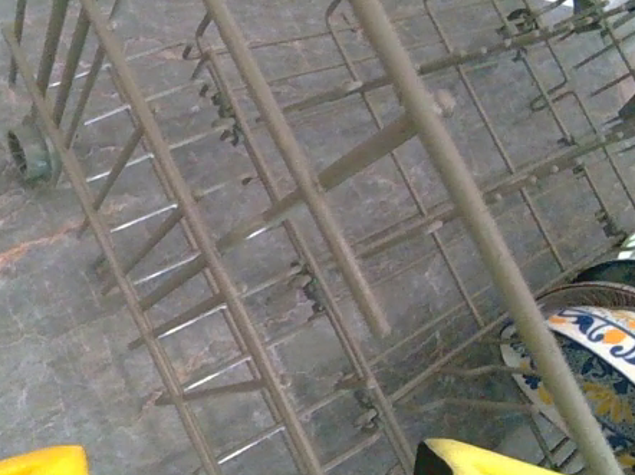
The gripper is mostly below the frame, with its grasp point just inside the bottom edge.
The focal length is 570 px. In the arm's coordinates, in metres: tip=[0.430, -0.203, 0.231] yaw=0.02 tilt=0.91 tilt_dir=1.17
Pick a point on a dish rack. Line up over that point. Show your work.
Dish rack: at (318, 197)
Spot straight below the gripper: (51, 472)
Error right in the image ≈ 0.023 m
Error up in the image ≈ 0.060 m
Image right, in the arm's axes = (cos(yaw), sin(yaw)) = (cos(0.02), sin(0.02)) = (1.000, 0.020)
Image up, in the arm's axes = (-sin(yaw), cos(yaw)) = (-0.020, 1.000)
Move = error right × image right + error up × image up = 0.023 × (1.000, 0.020) + 0.060 × (-0.020, 1.000) = (0.022, 0.060) m
Goal = tip + move = (0.430, -0.203) + (0.022, 0.060) = (0.452, -0.143) m
Distance to move = √(0.022² + 0.060²) = 0.064 m
Lined up before the move (within 0.02 m)? 0.064 ≥ 0.02, so no
